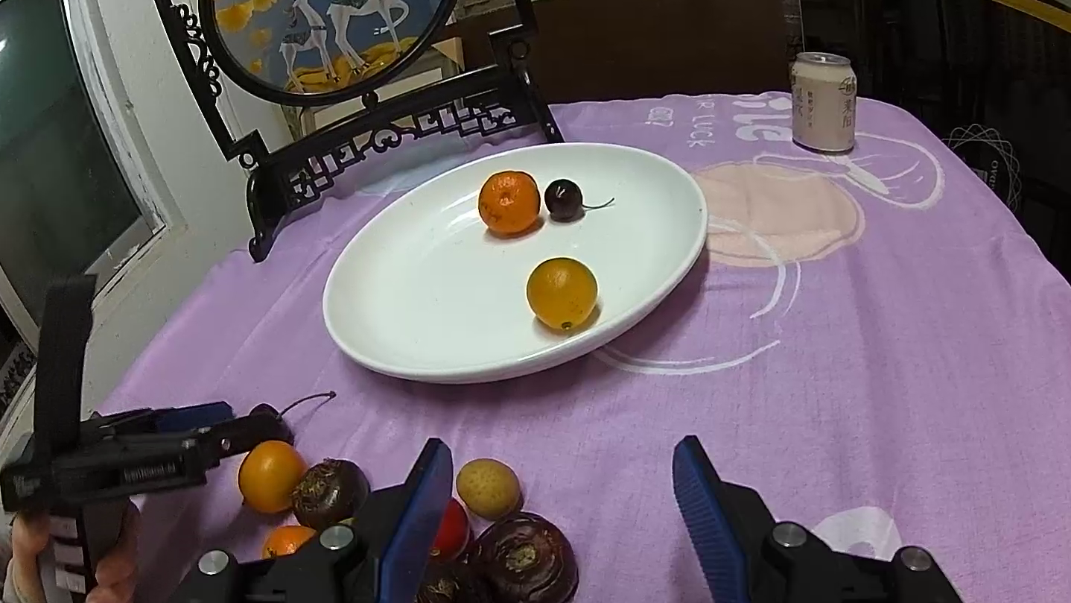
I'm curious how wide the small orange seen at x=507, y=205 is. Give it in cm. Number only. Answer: 4.3
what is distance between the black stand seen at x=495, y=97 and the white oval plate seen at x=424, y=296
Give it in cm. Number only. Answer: 30.3
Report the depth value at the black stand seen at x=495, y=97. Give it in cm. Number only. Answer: 47.6
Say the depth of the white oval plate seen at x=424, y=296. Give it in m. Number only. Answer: 0.298
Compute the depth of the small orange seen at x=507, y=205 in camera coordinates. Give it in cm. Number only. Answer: 30.6
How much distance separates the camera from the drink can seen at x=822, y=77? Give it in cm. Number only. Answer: 31.3
